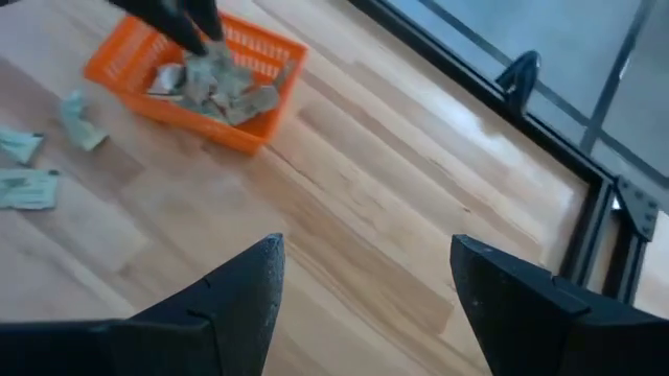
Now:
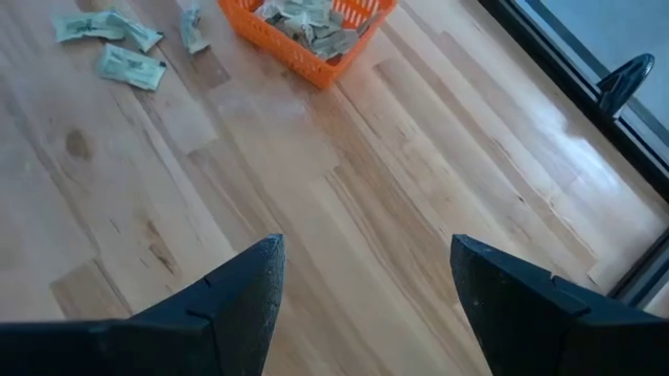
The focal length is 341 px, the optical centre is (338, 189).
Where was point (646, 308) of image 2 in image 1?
[591, 281]
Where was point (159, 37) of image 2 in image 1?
[39, 140]
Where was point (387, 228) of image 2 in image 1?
[357, 281]
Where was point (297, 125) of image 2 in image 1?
[235, 201]
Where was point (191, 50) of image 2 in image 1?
[87, 147]
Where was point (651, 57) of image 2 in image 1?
[537, 54]
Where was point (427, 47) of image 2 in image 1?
[342, 81]
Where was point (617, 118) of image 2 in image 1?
[525, 113]
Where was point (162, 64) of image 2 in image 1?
[53, 172]
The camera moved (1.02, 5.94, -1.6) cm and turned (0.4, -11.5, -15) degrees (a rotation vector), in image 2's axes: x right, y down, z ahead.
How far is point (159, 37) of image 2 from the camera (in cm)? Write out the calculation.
In image 1: (39, 140)
Lens distortion: small
With the camera's turn undone = (39, 140) rotated by (-0.4, 11.5, 15) degrees = (161, 91)
Parallax in y = 91 - 37 = 54 px
Pixels from centre = 91 - 189 = -98 px
Depth = (focal length · move down - pixels from centre · move ahead) / parallax = (341 · 5.94 - (-98) · (-1.6)) / 54 = (2025.54 - 156.8) / 54 = 1868.74 / 54 = 34.6 cm
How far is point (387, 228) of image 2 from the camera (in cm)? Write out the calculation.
In image 1: (357, 281)
Lens distortion: small
With the camera's turn undone = (357, 281) rotated by (-0.4, 11.5, 15) degrees = (401, 297)
Parallax in y = 297 - 228 = 69 px
Pixels from centre = 297 - 189 = 108 px
Depth = (focal length · move down - pixels from centre · move ahead) / parallax = (341 · 5.94 - 108 · (-1.6)) / 69 = (2025.54 - (-172.8)) / 69 = 2198.34 / 69 = 31.9 cm
